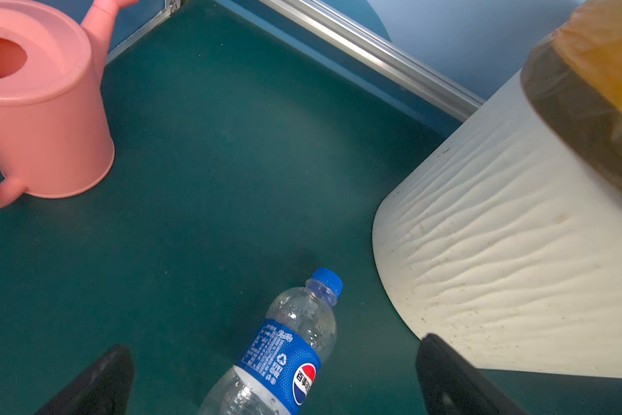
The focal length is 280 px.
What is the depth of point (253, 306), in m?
0.272
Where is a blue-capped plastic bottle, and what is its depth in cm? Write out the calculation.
Pixel: (265, 384)
Edge pixels: (255, 337), (314, 379)
Apparent span = √((314 − 255)² + (379 − 337)²) = 72 px
Real span ≈ 5.2 cm
Depth = focal length × real span ÷ apparent span = 280 × 5.2 ÷ 72 = 20.2 cm
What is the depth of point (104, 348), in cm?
22.2
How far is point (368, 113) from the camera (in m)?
0.463
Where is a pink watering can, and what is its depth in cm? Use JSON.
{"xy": [10, 62], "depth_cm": 19.8}
